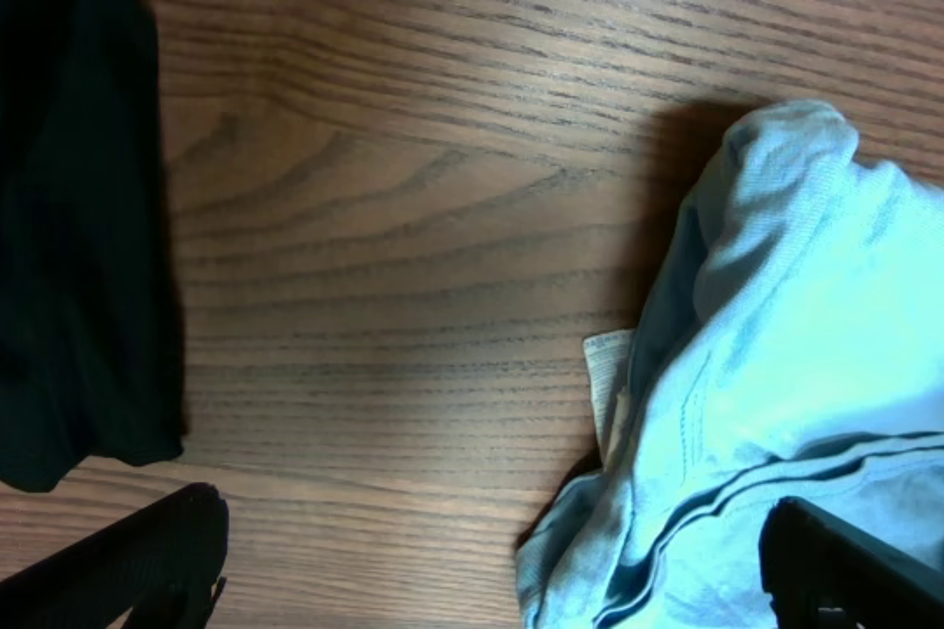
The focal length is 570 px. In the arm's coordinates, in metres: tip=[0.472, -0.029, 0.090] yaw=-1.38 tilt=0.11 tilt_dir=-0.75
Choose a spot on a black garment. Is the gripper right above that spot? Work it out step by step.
Black garment: pixel (60, 331)
Going straight down, the gripper lands at: (470, 309)
Error right in the picture ≈ -0.111 m
Error up in the picture ≈ 0.005 m, after correcting for the viewing angle (in raw pixels, the point is below the landing spot)
Picture right, in the arm's axes = (cos(yaw), sin(yaw)) = (cos(-1.38), sin(-1.38)) = (0.190, -0.982)
Picture up, in the arm's axes = (-sin(yaw), cos(yaw)) = (0.982, 0.190)
Move = error right × picture right + error up × picture up = -0.111 × (0.190, -0.982) + 0.005 × (0.982, 0.190) = (-0.016, 0.110) m
New position = tip + move = (0.472, -0.029) + (-0.016, 0.110) = (0.456, 0.081) m
Distance to move = √((-0.016)² + 0.110²) = 0.111 m
Lined up (within 0.02 m)? 0.111 ≥ 0.02, so no
